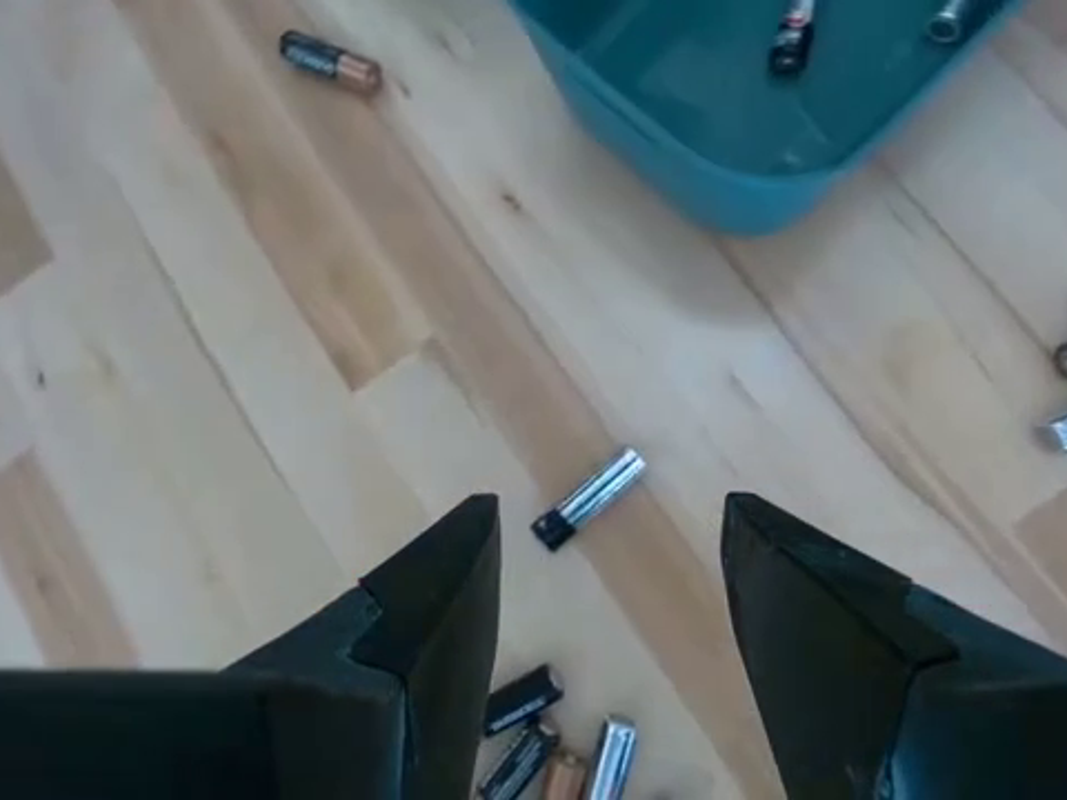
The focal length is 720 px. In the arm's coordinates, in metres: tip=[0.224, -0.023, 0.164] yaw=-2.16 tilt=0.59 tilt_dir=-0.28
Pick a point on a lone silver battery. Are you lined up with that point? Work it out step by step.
Lone silver battery: pixel (587, 498)
Spot straight below the gripper: (654, 544)
Error right in the picture ~ -0.024 m
Error up in the picture ~ 0.016 m
Picture right, in the arm's axes = (cos(yaw), sin(yaw)) = (cos(-2.16), sin(-2.16)) = (-0.556, -0.831)
Picture up, in the arm's axes = (-sin(yaw), cos(yaw)) = (0.831, -0.556)
Move = error right * picture right + error up * picture up = -0.024 * (-0.556, -0.831) + 0.016 * (0.831, -0.556) = (0.027, 0.011) m
Target = tip + move = (0.224, -0.023) + (0.027, 0.011) = (0.251, -0.012) m
Length of the move = sqrt(0.027**2 + 0.011**2) = 0.029 m
Lined up (within 0.02 m)? 0.029 >= 0.02, so no
